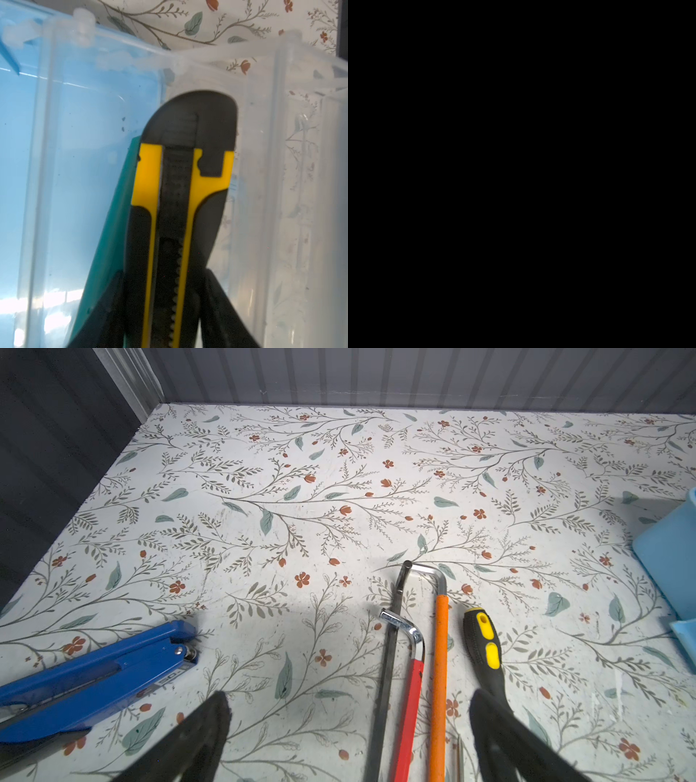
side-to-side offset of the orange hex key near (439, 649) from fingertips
0.083 meters right to line up with the orange hex key near (439, 649).
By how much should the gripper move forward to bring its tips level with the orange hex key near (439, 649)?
Around 0.101 meters forward.
